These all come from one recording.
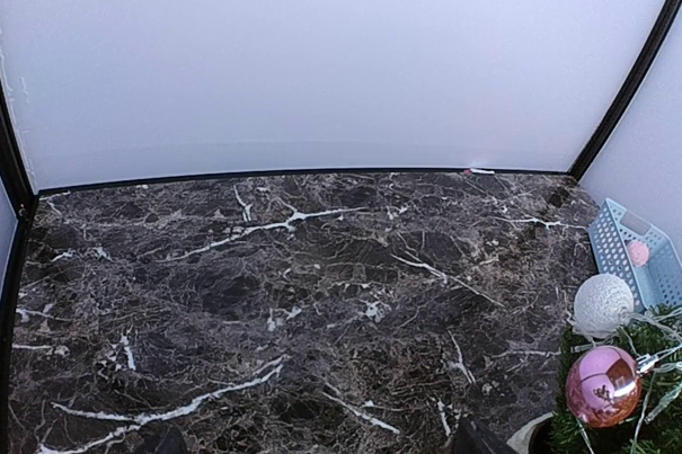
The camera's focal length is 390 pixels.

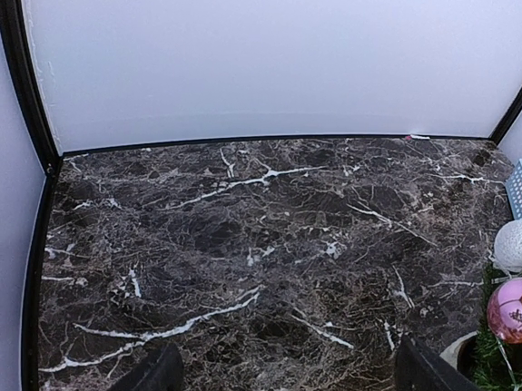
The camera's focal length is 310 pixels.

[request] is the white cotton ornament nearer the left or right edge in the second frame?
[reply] right
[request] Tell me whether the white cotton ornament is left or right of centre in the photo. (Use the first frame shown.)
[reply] right
